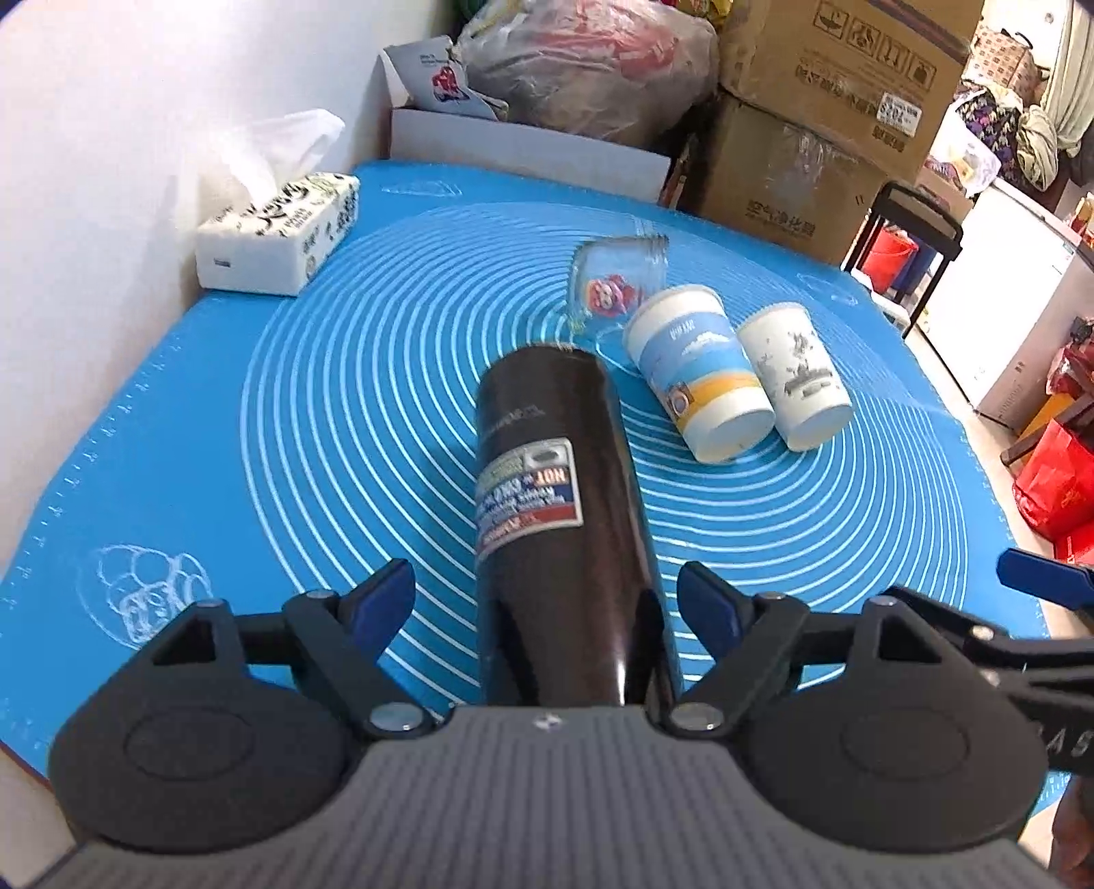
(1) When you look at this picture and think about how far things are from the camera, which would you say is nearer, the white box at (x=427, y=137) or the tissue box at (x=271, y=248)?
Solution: The tissue box, it seems.
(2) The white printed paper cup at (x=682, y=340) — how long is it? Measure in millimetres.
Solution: I make the white printed paper cup at (x=682, y=340) about 98 millimetres.
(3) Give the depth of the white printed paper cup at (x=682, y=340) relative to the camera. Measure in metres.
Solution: Somewhere near 0.258 metres.
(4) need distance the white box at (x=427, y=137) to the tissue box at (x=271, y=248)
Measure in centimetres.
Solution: I'd say 36.9 centimetres.
